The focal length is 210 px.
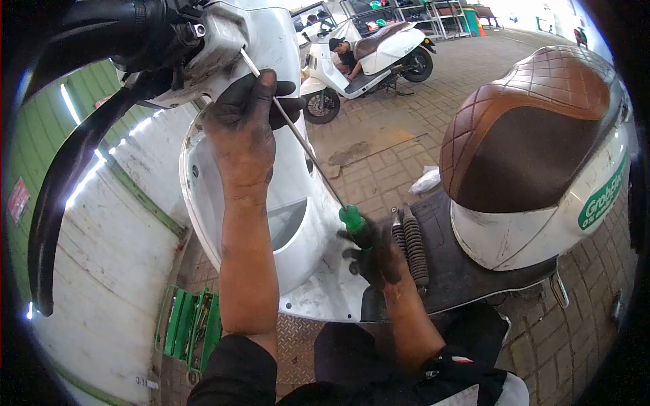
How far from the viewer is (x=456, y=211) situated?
19.15 inches

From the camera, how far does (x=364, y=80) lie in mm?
2008

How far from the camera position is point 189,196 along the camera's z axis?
20.2 centimetres

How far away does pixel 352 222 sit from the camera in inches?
12.45

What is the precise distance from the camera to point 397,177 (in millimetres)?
1300

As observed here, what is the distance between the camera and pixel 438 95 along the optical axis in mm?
1812

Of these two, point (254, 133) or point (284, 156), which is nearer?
point (254, 133)

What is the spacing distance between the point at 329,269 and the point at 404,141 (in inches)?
54.36

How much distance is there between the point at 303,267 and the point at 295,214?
0.107 m

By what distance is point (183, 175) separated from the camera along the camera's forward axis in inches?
7.69

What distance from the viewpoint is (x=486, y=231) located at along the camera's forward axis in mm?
360

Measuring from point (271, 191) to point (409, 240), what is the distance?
1.542 feet

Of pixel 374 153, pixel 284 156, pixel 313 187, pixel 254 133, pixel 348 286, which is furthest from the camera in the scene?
pixel 374 153

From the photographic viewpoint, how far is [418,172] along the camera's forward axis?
124.1 centimetres

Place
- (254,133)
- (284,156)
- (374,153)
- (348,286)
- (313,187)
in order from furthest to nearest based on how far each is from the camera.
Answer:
1. (374,153)
2. (348,286)
3. (313,187)
4. (284,156)
5. (254,133)

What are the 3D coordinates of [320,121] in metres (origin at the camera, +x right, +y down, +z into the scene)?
(-0.077, -0.965, 2.407)

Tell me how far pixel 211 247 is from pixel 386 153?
4.866ft

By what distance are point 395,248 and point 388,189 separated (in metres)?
1.018

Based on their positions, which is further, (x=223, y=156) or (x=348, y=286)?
(x=348, y=286)

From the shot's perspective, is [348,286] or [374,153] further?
[374,153]

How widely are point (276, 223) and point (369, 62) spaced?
87.13 inches

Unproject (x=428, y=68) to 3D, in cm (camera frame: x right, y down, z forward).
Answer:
(131.9, -171.4, 204.5)

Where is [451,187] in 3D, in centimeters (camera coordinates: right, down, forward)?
(24.8, -2.6, 36.1)
